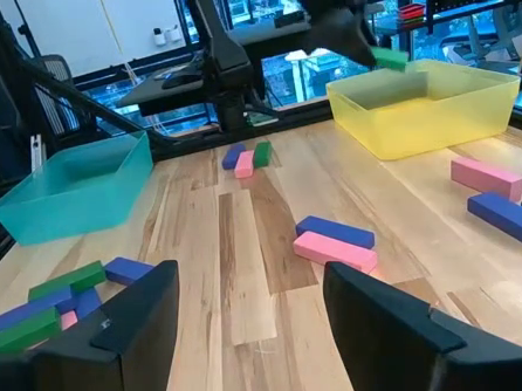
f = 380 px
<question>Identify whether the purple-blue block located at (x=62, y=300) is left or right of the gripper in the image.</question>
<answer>Left for the purple-blue block located at (x=62, y=300).</answer>
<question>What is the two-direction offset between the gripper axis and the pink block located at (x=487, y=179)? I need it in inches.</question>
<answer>Aligning the claw with the pink block located at (x=487, y=179) in the gripper's own frame takes 9.8 in to the right and 1.9 in down.</answer>
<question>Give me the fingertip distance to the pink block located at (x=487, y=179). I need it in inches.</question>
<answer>roughly 14.5 in</answer>
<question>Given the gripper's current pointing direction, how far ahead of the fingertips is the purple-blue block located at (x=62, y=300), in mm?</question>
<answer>Close to 203 mm.</answer>
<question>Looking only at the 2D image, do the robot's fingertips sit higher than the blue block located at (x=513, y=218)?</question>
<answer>No.</answer>
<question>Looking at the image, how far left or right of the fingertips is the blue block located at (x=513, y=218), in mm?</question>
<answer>Approximately 234 mm to the right.</answer>
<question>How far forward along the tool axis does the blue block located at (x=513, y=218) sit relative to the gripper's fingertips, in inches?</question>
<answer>8.0 in or so.</answer>
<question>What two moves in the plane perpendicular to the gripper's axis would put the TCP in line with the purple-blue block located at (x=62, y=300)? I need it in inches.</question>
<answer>It's 6.4 in to the left and 5.7 in down.</answer>
